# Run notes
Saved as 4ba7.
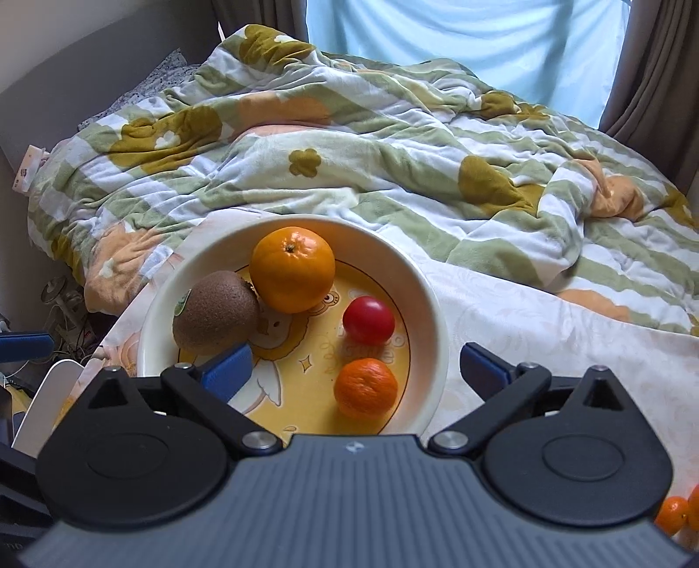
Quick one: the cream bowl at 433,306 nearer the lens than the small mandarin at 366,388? No
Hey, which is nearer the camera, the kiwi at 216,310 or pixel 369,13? The kiwi at 216,310
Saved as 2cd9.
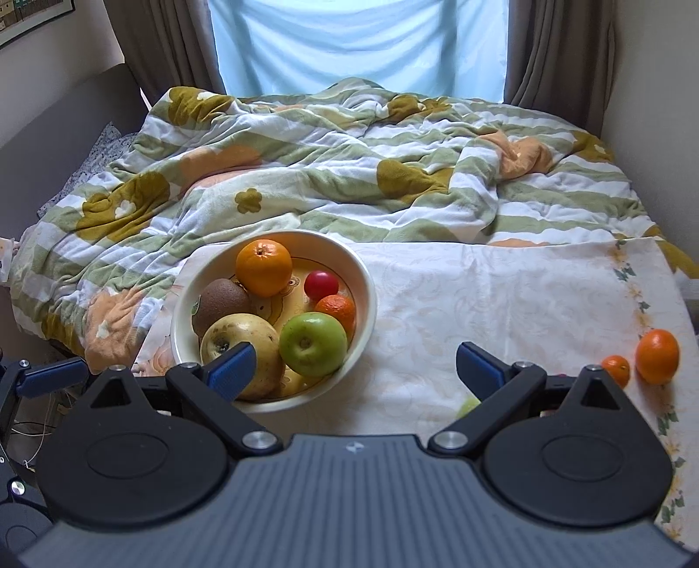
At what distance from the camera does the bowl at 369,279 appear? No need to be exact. Approx. 288 mm
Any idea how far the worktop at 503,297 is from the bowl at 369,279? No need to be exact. Approx. 136 mm
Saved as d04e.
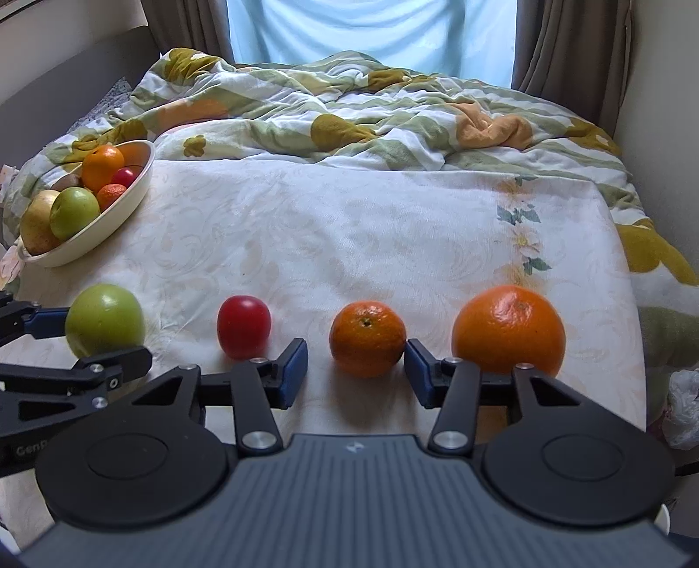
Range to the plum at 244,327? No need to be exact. Approx. 154 mm
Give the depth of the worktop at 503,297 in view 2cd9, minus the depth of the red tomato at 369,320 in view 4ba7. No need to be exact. 107 mm
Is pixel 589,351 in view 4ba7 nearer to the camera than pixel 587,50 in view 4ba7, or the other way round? Pixel 589,351 in view 4ba7
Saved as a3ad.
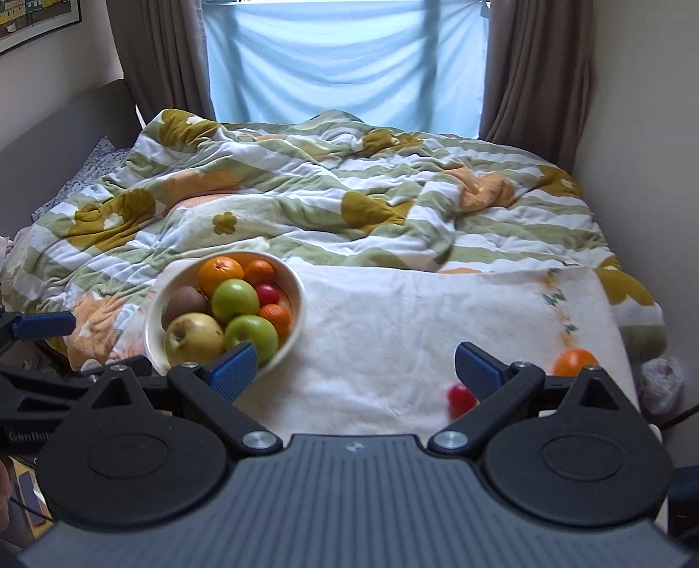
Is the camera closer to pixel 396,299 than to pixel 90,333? Yes
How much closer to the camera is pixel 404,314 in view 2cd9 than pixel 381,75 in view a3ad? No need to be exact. 960 mm
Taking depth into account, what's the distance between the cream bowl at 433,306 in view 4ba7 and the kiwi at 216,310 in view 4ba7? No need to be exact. Approx. 130 mm
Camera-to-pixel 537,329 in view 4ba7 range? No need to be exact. Approx. 214 mm
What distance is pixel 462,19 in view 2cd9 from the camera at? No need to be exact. Approx. 995 mm
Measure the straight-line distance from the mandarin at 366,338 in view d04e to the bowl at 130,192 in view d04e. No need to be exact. Approx. 239 mm
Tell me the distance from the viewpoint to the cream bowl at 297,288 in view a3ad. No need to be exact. Approx. 357 mm
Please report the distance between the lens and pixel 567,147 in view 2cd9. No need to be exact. Approx. 782 mm
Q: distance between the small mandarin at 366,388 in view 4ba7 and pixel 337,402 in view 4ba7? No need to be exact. Approx. 21 mm
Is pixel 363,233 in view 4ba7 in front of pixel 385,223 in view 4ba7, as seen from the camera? Yes
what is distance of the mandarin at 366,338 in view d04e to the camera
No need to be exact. Approx. 138 mm
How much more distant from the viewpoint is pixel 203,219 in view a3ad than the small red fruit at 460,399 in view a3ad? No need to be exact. Approx. 479 mm
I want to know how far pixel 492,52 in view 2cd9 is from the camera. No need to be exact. Approx. 1083 mm
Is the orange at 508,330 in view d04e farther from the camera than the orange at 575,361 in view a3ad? No
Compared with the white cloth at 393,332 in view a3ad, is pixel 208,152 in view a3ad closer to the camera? No
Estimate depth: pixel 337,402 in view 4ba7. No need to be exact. Approx. 171 mm
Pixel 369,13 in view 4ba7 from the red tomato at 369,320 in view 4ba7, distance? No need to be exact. Approx. 1367 mm
